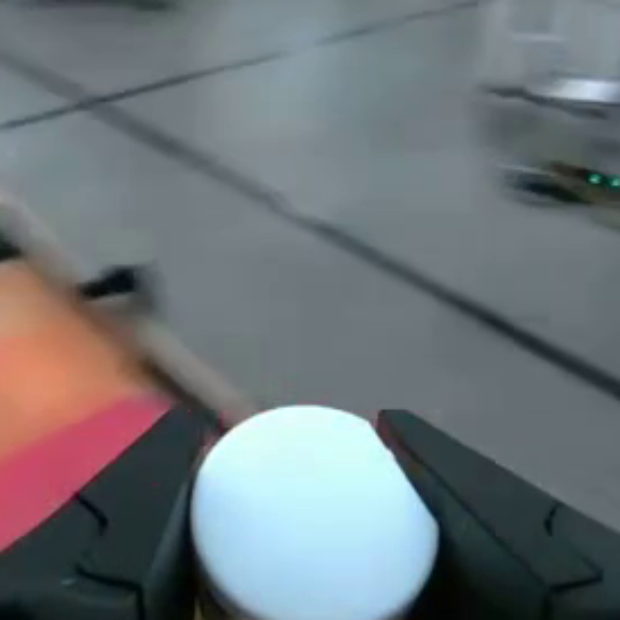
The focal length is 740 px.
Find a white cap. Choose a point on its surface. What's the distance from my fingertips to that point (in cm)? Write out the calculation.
Where the fingertips would meet: pixel (297, 439), depth ≈ 10.9 cm
White cap: pixel (311, 526), depth ≈ 7.6 cm
Forward = object depth − fingertip depth = 7.6 − 10.9 = -3.3 cm
Right of the fingertips ≈ -0.2 cm
Down from the fingertips ≈ 0.4 cm
Distance = √(forward² + right² + down²) = √((-3.3)² + (-0.2)² + 0.4²) = 3.3 cm
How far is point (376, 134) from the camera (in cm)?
326.1
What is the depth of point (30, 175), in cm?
289.1
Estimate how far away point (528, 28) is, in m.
4.05
